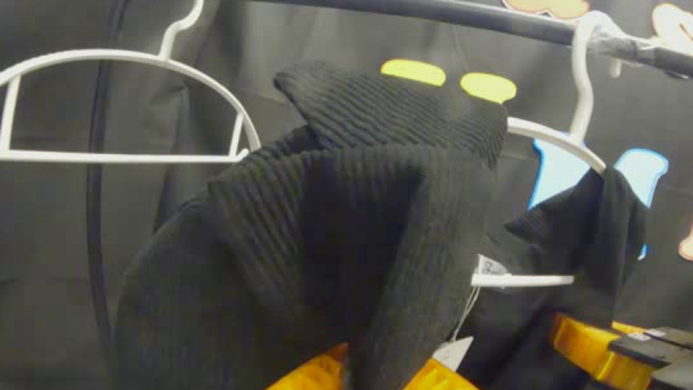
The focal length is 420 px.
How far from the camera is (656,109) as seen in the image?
75.9 cm

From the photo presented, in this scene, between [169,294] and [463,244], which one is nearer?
[463,244]

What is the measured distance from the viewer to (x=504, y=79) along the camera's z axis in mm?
912

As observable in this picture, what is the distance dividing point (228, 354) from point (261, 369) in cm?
1.5

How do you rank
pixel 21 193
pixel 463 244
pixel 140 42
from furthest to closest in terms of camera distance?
pixel 140 42, pixel 21 193, pixel 463 244

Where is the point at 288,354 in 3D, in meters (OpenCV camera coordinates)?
(-0.022, 0.070, 0.147)

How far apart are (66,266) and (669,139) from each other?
1.499m

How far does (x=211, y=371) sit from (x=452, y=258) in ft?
0.375

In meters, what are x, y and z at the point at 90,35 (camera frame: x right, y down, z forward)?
(-0.603, -0.389, 0.754)

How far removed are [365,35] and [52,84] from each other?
31.28 inches

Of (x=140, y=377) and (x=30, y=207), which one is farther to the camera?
(x=30, y=207)

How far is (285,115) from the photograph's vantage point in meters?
1.021

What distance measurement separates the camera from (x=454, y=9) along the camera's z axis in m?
0.260

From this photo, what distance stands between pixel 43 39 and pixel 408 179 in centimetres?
91.4

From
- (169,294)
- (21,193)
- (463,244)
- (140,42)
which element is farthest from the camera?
(140,42)

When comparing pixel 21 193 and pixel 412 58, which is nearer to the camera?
pixel 21 193

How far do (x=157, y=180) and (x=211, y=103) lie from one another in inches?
11.45

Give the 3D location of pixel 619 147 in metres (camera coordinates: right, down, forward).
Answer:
(0.638, -0.105, 0.809)

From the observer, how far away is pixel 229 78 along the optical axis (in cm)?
104.8

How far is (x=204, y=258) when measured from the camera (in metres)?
0.145

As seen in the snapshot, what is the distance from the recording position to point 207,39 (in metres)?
1.065

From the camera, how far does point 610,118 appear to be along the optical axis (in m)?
0.806

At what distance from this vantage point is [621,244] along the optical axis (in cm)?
23.3
